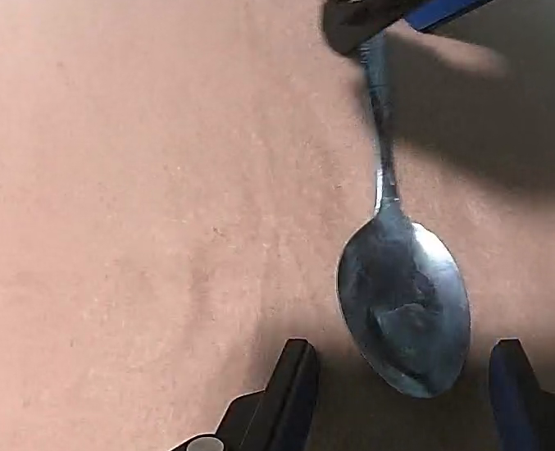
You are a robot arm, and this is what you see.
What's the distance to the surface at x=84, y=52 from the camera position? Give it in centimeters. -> About 15.5 centimeters.
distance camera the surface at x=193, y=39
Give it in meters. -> Around 0.155 meters.
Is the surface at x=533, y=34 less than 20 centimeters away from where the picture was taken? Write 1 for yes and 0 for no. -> 1
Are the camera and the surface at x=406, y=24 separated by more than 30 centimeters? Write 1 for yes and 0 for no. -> 0
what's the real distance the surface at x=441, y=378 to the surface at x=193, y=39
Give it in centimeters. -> Approximately 12.5 centimeters.
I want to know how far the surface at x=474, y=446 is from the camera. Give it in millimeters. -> About 111 millimeters.
